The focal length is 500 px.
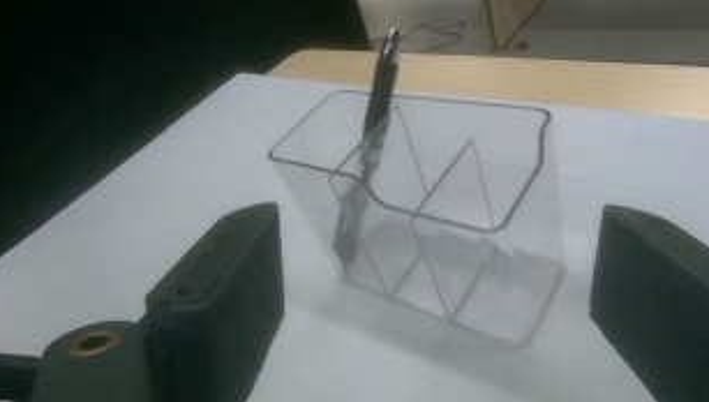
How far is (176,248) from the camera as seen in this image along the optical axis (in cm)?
40.5

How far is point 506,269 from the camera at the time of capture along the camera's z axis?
204 millimetres

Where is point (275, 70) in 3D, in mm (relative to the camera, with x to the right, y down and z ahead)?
(-100, -169, 660)

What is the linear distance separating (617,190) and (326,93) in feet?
1.02

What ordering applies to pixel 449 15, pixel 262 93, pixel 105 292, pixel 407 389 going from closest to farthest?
1. pixel 407 389
2. pixel 105 292
3. pixel 262 93
4. pixel 449 15

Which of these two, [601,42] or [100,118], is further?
[601,42]

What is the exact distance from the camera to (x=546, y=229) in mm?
228

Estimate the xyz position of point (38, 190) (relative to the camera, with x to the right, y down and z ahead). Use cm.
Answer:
(-69.9, -2.3, 116.4)

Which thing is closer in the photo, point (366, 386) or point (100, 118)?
point (366, 386)

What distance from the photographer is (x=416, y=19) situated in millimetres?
2282

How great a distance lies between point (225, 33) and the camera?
1.42 meters

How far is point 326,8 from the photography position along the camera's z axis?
1551mm

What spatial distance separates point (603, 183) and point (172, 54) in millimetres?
1255

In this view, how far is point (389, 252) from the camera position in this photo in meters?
0.25

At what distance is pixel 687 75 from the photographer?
0.38 m

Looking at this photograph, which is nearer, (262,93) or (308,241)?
(308,241)

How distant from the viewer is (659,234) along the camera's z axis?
3.20 inches

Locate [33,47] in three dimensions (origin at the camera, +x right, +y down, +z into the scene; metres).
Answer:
(-0.676, -0.326, 1.110)

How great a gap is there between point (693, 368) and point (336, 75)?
0.55m

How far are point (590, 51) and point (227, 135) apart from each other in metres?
1.53

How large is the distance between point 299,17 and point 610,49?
1.03 metres

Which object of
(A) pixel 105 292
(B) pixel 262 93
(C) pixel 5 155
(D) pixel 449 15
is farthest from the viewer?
(D) pixel 449 15

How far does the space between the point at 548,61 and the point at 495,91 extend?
63mm
